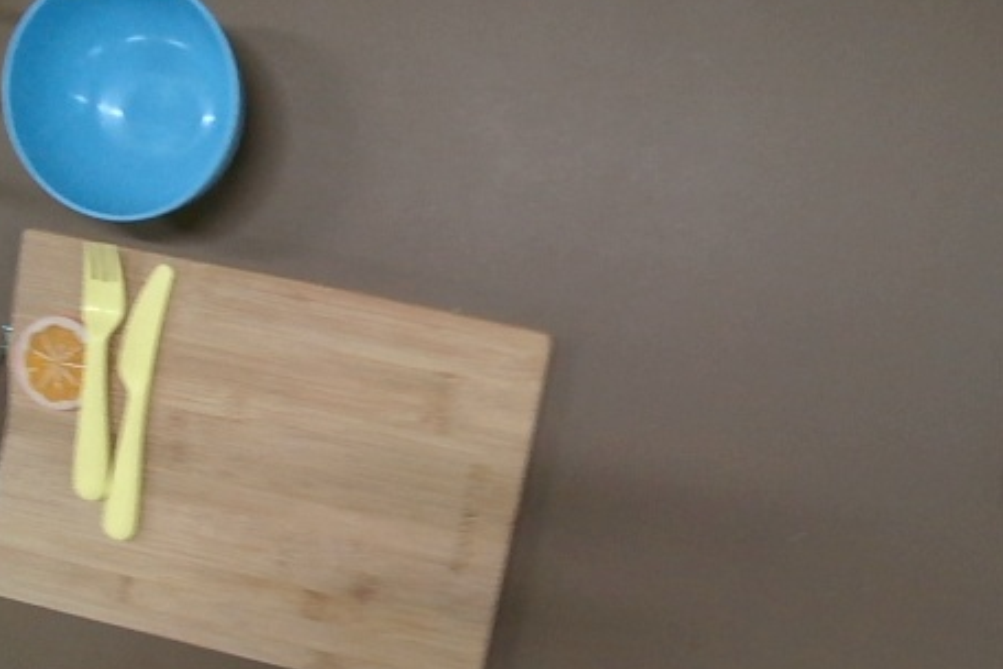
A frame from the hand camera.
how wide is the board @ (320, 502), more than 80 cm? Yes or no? No
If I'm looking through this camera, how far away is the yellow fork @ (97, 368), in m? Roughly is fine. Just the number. 0.52
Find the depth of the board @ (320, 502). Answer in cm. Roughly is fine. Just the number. 53
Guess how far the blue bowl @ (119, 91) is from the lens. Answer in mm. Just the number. 508
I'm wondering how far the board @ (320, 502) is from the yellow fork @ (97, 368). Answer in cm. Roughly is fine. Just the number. 16
